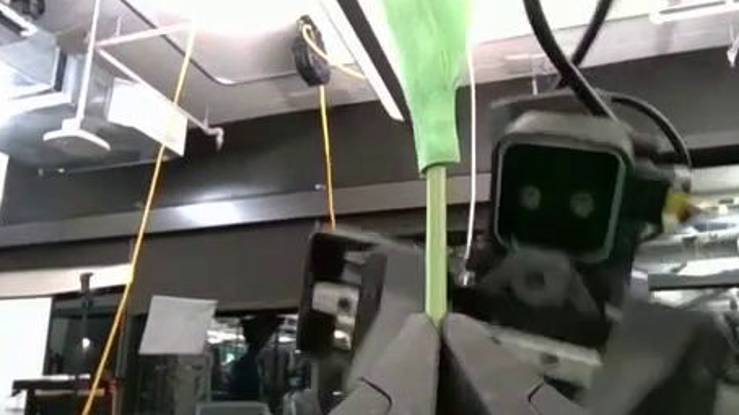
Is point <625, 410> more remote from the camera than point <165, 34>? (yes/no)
No
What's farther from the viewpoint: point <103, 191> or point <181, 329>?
Point <103, 191>
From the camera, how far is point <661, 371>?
0.4 ft
